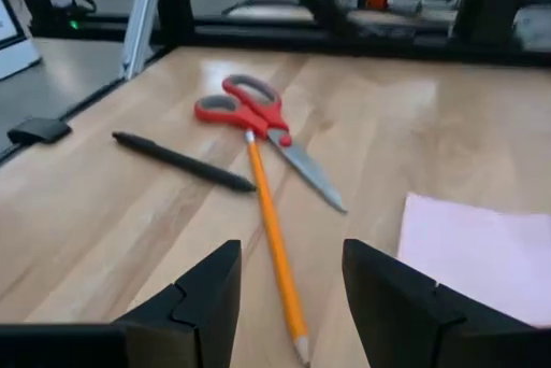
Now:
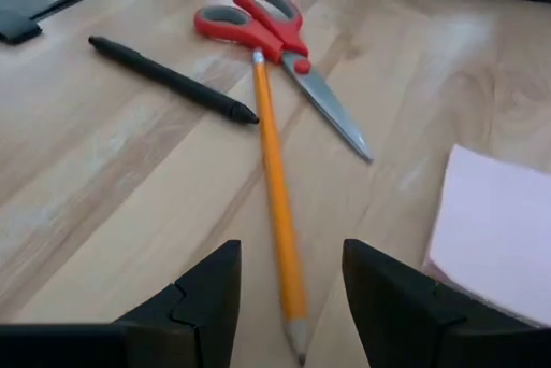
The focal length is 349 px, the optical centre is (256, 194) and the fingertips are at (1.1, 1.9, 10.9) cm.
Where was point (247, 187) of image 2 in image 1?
[253, 242]
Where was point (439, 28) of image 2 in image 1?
[392, 95]
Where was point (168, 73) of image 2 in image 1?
[179, 157]
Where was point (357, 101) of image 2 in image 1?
[331, 165]
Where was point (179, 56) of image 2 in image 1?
[186, 141]
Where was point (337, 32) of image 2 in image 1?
[311, 108]
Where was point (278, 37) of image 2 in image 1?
[264, 117]
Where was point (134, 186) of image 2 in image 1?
[166, 251]
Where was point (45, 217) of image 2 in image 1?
[100, 283]
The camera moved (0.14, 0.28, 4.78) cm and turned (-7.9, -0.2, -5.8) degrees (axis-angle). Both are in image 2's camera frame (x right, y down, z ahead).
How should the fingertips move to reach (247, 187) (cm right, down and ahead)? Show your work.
Same point in image 1: (253, 242)
Lens distortion: small
Without the rotation = (253, 242) rotated by (7.9, 0.2, 5.8) degrees = (252, 193)
Disparity in y = 193 − 187 = 6 px, too small to triangulate
Estimated depth ≈ 15.4 cm
Right of the camera = (x − centre x) × depth ÷ focal length = (247 − 256) × 15.4 ÷ 349 = -0.4 cm
Down from the camera = (y − centre y) × depth ÷ focal length = (187 − 194) × 15.4 ÷ 349 = -0.3 cm
From the fingertips = (right, down, depth) − fingertips = (-0.4, -0.3, 15.4) − (1.1, 1.9, 10.9) = (-1.5, -2.2, 4.5) cm
Between the fingers? no
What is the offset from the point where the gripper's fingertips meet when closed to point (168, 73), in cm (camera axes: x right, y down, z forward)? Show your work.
Same point in image 1: (179, 157)
Lens distortion: small
Without the rotation = (179, 157) rotated by (7.9, 0.2, 5.8) degrees = (185, 100)
Disparity in y = 100 − 73 = 27 px
Pixels from centre = 100 − 194 = -94 px
Depth = (focal length × move down − pixels from centre × move ahead) ÷ disparity = (349 × 0.28 − (-94) × 4.78) ÷ 27 = (97.72 − (-449.32)) ÷ 27 = 547.04 ÷ 27 = 20.3 cm
Right of the camera = (x − centre x) × depth ÷ focal length = (168 − 256) × 20.3 ÷ 349 = -5.1 cm
Down from the camera = (y − centre y) × depth ÷ focal length = (73 − 194) × 20.3 ÷ 349 = -7.0 cm
From the fingertips = (right, down, depth) − fingertips = (-5.1, -7.0, 20.3) − (1.1, 1.9, 10.9) = (-6.2, -8.9, 9.4) cm
Between the fingers? no
